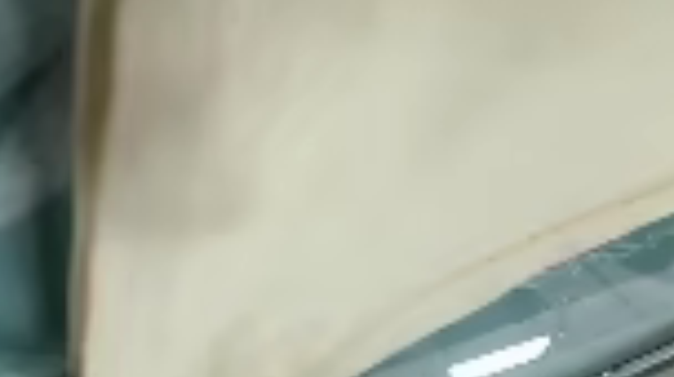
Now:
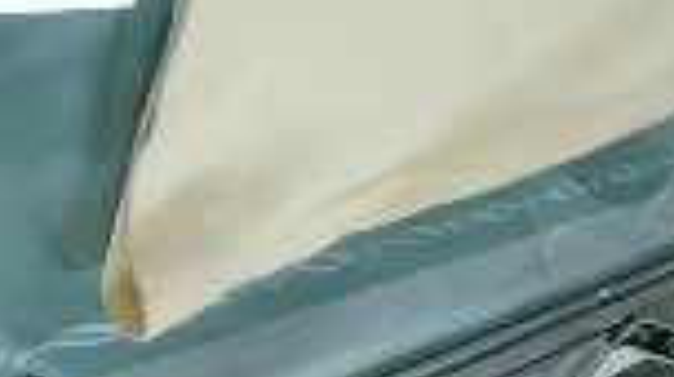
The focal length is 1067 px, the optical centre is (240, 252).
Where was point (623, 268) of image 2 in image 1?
[632, 347]
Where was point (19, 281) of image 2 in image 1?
out of view
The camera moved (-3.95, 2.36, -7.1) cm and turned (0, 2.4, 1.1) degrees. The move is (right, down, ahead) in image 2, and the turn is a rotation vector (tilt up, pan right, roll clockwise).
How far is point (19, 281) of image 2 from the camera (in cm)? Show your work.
In image 1: out of view, so can't triangulate
Depth by eye ≈ 20.5 cm
